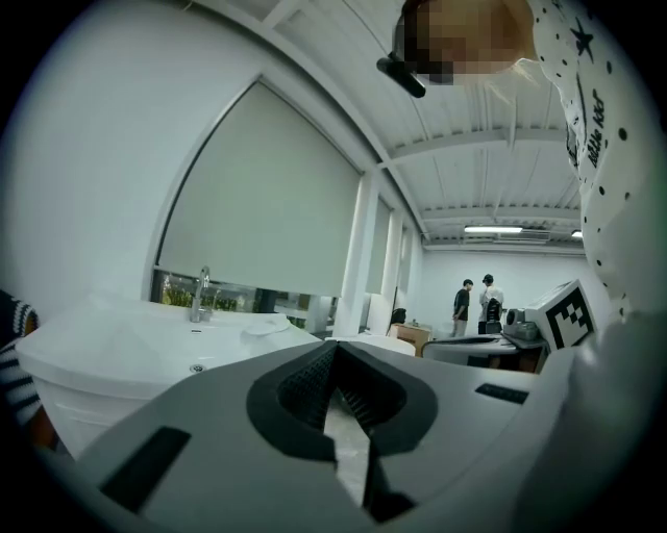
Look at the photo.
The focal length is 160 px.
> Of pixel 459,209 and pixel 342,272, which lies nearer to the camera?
pixel 342,272
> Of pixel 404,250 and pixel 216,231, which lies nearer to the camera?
pixel 216,231
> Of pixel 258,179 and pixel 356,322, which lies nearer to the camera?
pixel 258,179
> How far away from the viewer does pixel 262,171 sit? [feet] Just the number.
3.1
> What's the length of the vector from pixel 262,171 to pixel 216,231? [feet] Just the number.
1.7
